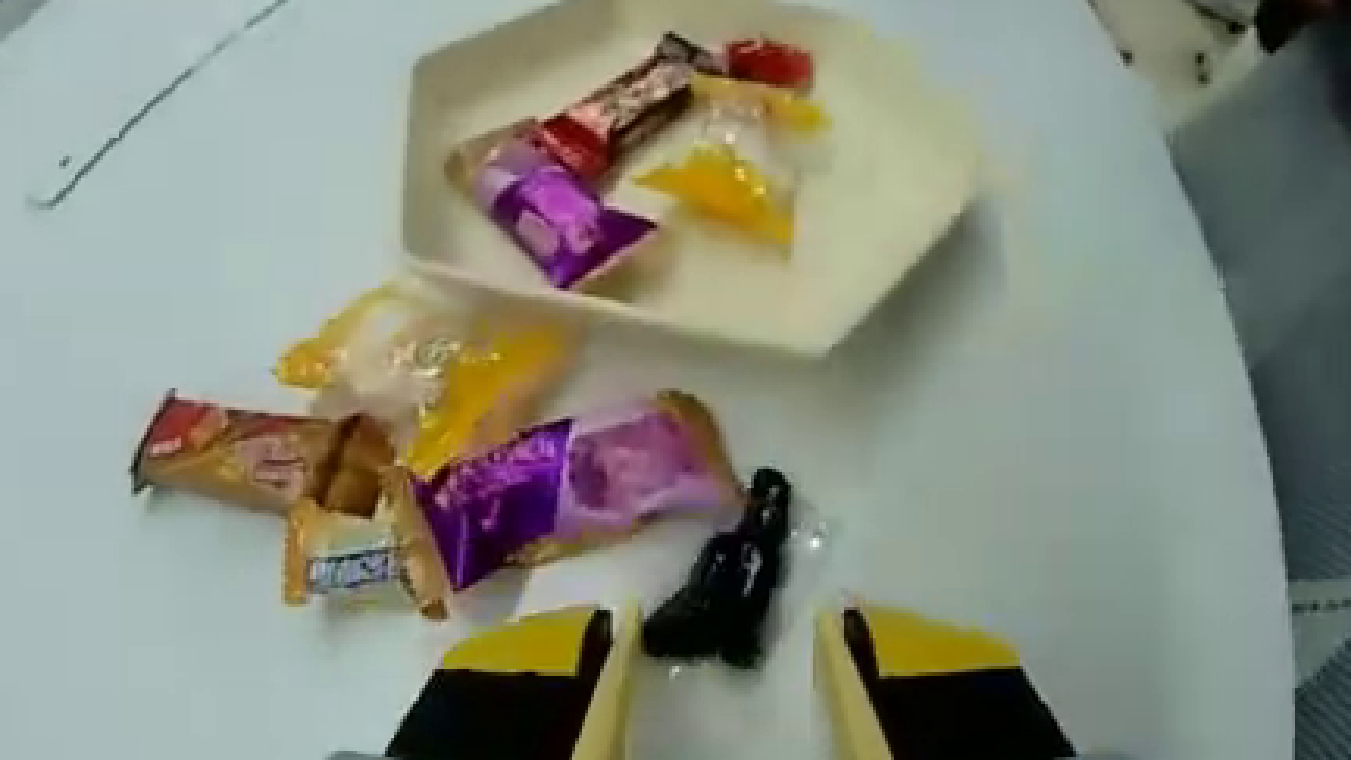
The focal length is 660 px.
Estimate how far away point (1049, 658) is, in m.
0.14
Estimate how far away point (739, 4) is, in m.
0.28
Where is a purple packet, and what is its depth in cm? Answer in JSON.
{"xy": [567, 486], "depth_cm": 14.4}
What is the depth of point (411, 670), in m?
0.13
